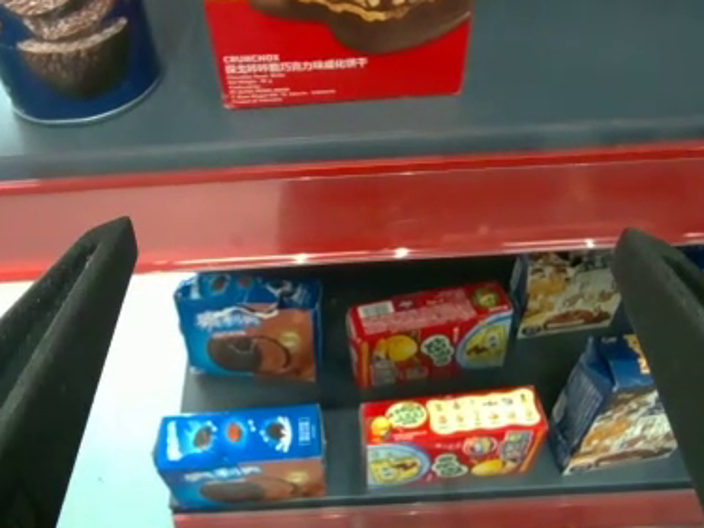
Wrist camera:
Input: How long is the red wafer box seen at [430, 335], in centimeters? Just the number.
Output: 15.3
